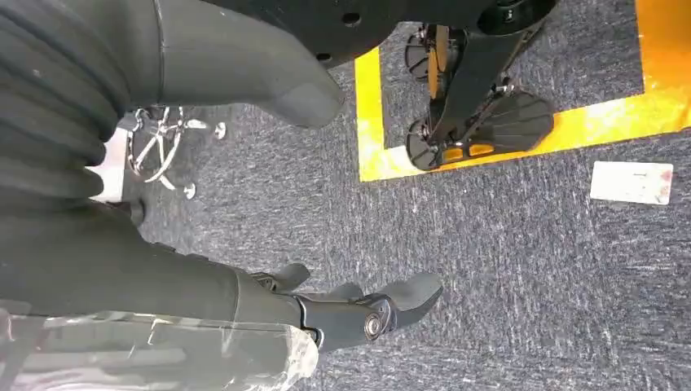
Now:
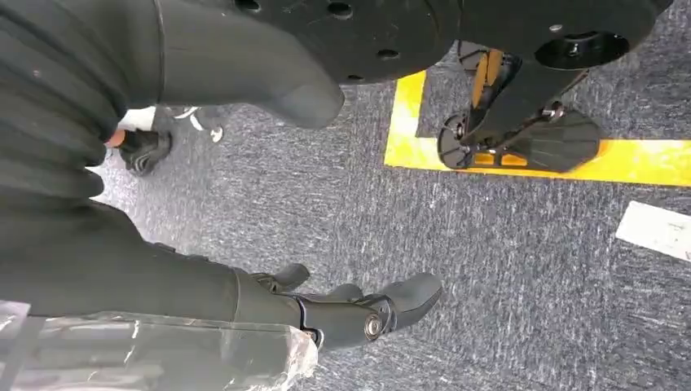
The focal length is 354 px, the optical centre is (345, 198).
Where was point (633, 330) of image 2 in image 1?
[631, 281]
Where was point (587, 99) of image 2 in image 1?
[532, 81]
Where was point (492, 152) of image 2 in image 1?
[459, 145]
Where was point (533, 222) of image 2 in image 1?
[513, 203]
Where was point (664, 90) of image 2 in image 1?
[594, 58]
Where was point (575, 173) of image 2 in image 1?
[539, 148]
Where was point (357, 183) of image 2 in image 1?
[338, 206]
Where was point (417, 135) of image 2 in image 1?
[386, 147]
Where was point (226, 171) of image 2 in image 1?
[206, 224]
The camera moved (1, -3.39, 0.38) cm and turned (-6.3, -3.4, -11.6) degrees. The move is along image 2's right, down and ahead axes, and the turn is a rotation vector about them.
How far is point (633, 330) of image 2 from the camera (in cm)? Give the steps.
Match in image 1: (631, 281)
Lens distortion: small
Corrected for the turn = (631, 281) rotated by (6.3, 3.4, 11.6) degrees = (639, 303)
Parallax in y = 303 - 330 = -27 px
Pixels from centre = 303 - 198 = 105 px
Depth = (focal length * move down - pixels from centre * move ahead) / parallax = (354 * (-3.39) - 105 * 0.38) / (-27) = (-1200.06 - 39.9) / (-27) = -1239.96 / (-27) = 45.9 cm
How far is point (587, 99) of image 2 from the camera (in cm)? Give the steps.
Match in image 1: (532, 81)
Lens distortion: small
Corrected for the turn = (532, 81) rotated by (6.3, 3.4, 11.6) degrees = (593, 77)
Parallax in y = 77 - 99 = -22 px
Pixels from centre = 77 - 198 = -121 px
Depth = (focal length * move down - pixels from centre * move ahead) / parallax = (354 * (-3.39) - (-121) * 0.38) / (-22) = (-1200.06 - (-45.98)) / (-22) = -1154.08 / (-22) = 52.5 cm
